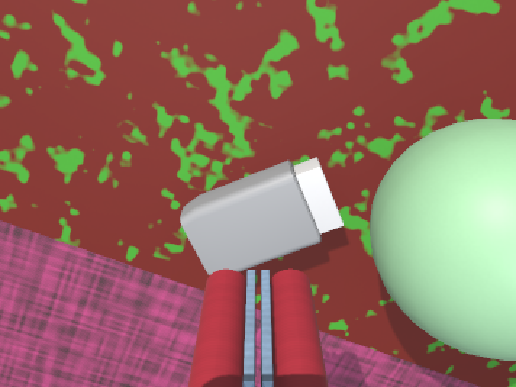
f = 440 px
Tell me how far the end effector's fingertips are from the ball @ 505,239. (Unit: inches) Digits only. 2.0
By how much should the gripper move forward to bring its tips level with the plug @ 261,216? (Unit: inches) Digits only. 1.8
